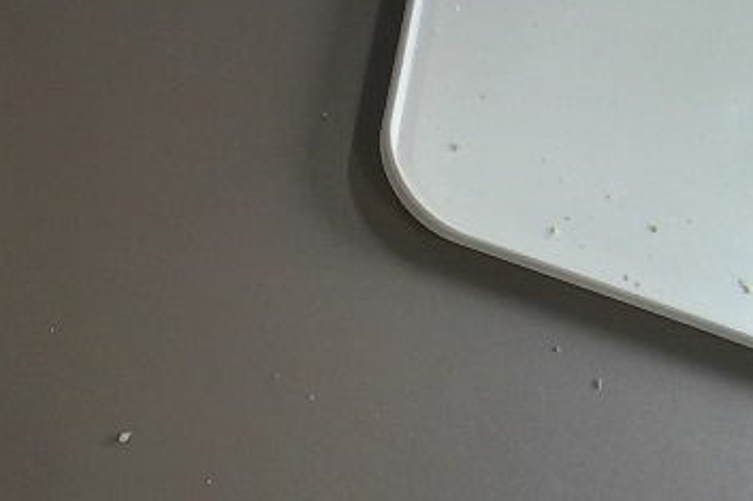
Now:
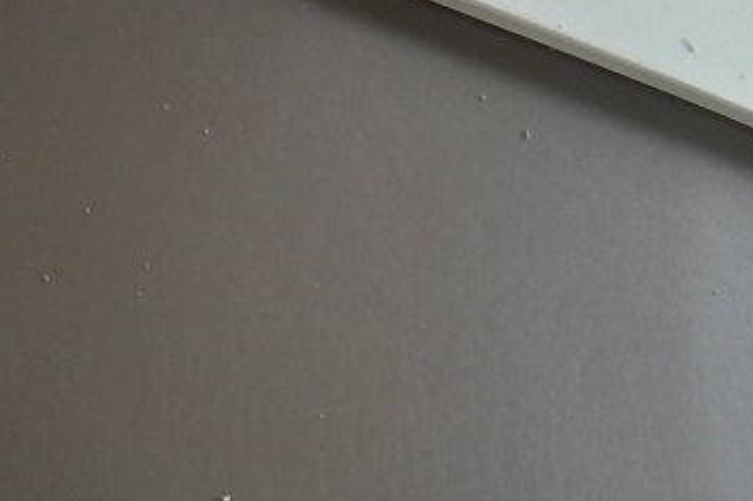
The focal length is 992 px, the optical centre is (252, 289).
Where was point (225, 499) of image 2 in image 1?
out of view
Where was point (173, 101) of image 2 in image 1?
[282, 372]
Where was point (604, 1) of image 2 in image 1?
[666, 248]
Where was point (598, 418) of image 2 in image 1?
out of view
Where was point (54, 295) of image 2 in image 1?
out of view
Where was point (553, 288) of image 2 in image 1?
out of view
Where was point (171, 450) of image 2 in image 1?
out of view
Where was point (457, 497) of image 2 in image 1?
out of view
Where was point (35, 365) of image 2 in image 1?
out of view
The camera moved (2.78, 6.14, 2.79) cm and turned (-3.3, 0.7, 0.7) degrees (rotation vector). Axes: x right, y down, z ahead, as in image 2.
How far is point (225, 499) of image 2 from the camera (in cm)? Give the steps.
Same point in image 1: out of view, so can't triangulate
Depth ≈ 25.3 cm
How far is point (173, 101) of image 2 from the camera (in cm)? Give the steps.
Same point in image 1: (282, 372)
Lens distortion: small
With the camera's turn undone = (282, 372) rotated by (3.3, -0.7, -0.7) degrees = (270, 314)
Disparity in y = 314 - 101 = 213 px
Pixels from centre = 314 - 289 = 25 px
Depth = (focal length × move down - pixels from centre × move ahead) / disparity = (992 × 6.14 - 25 × 2.79) / 213 = (6090.88 - 69.75) / 213 = 6021.13 / 213 = 28.3 cm
